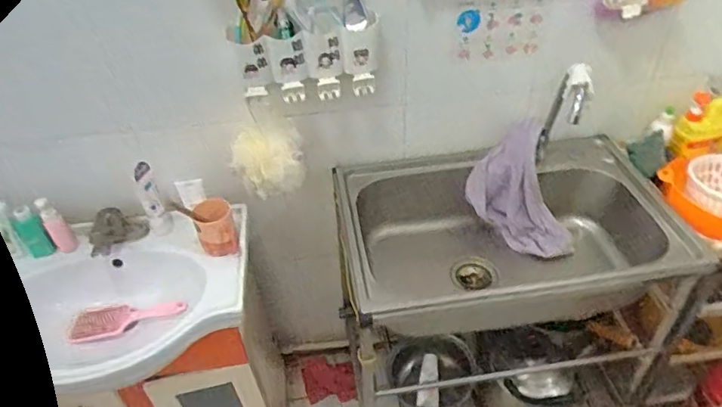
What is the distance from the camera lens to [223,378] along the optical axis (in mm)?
1182

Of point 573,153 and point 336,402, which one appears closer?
point 573,153

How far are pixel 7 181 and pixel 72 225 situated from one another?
0.526 ft

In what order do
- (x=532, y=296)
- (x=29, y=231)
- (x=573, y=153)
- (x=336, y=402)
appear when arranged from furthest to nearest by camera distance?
(x=336, y=402) → (x=573, y=153) → (x=29, y=231) → (x=532, y=296)

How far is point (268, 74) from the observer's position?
1.006 meters

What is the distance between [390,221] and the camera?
130.6 centimetres

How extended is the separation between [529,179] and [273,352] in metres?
0.863

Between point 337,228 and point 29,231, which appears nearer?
point 29,231

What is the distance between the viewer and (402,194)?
1.271 meters

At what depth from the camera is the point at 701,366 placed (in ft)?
4.333

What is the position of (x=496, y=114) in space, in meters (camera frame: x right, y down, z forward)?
(0.316, -0.207, 1.215)

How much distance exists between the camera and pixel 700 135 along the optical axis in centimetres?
118.0

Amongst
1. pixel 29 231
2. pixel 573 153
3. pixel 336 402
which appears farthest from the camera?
pixel 336 402

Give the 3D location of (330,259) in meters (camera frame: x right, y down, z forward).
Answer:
(-0.084, 0.152, 1.422)

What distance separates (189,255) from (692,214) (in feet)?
3.563

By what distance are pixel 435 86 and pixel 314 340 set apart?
2.942ft

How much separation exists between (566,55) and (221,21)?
73.5cm

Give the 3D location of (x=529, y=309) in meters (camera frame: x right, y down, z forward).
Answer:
(0.324, 0.204, 1.000)

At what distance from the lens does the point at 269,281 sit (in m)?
1.483

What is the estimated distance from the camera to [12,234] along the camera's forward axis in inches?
43.08

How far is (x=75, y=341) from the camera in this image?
43.47 inches

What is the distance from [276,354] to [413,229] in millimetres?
571

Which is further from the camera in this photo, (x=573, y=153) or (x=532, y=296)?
(x=573, y=153)
